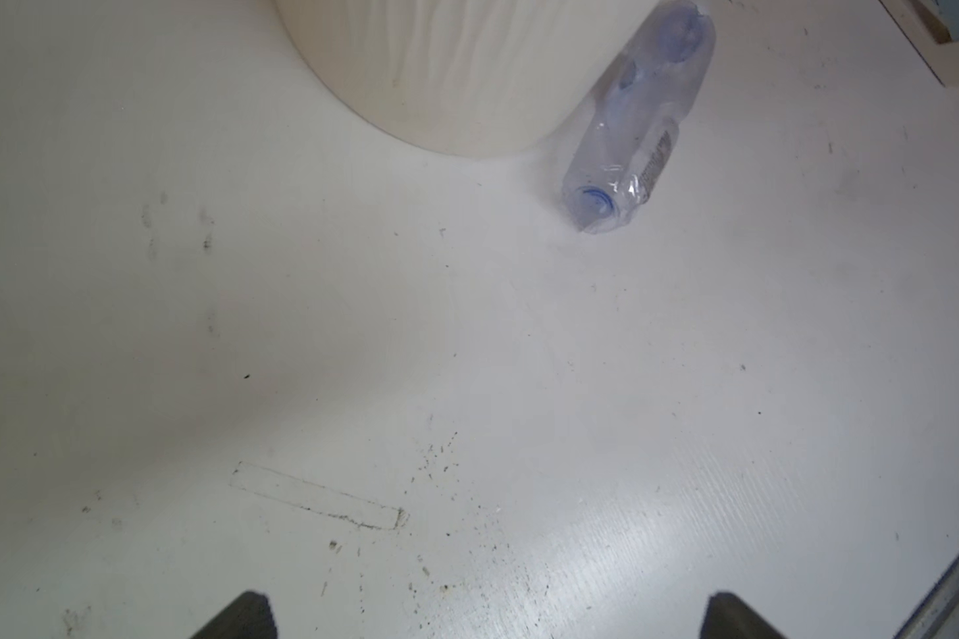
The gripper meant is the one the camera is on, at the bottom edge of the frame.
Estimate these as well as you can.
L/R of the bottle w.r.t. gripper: right
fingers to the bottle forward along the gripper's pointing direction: 30.9 centimetres
